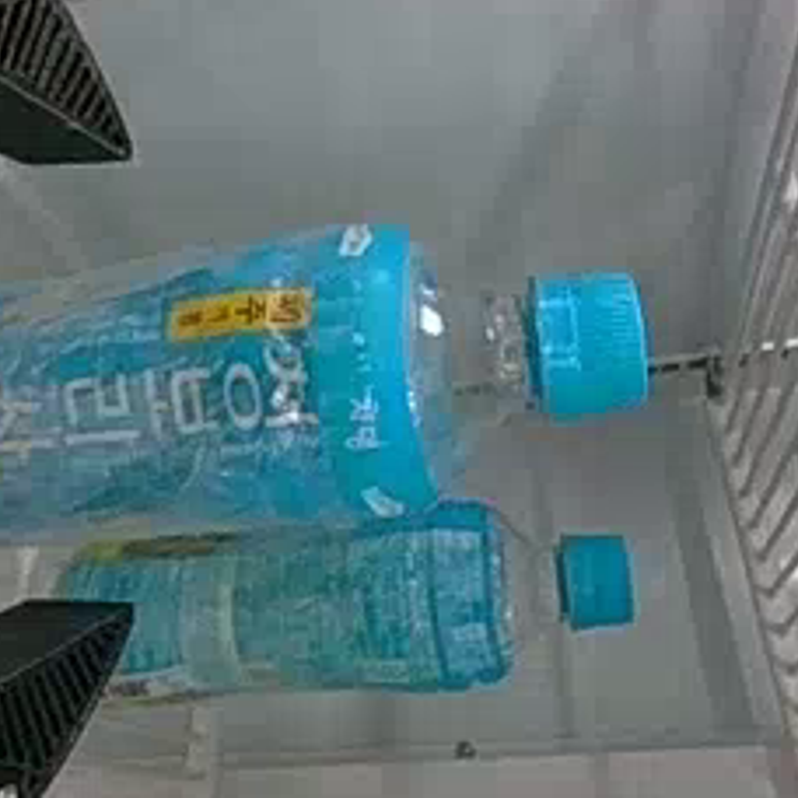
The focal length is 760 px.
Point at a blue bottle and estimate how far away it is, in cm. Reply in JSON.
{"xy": [257, 386], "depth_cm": 14.7}
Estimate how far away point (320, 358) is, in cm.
14.5
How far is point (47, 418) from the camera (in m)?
0.155
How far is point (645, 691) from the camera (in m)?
0.381
